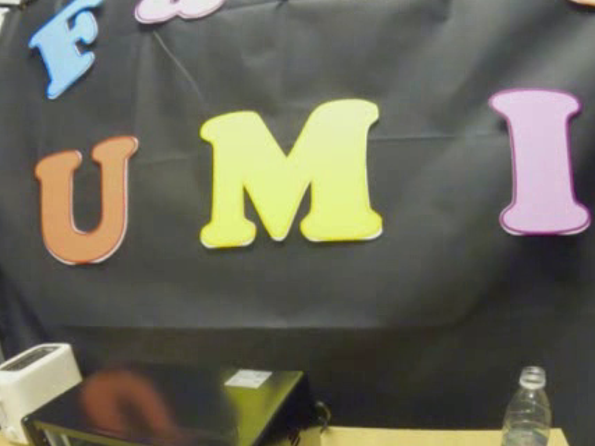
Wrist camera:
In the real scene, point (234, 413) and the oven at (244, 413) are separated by 1.2 cm, point to point.
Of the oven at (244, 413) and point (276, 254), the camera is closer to the oven at (244, 413).
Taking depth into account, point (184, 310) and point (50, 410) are 40.8 cm apart.
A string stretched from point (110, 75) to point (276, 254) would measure 63.8 cm.
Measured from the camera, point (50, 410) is 48.6 cm away.
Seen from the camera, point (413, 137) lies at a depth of 75.4 cm.
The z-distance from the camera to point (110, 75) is 93.9 cm.
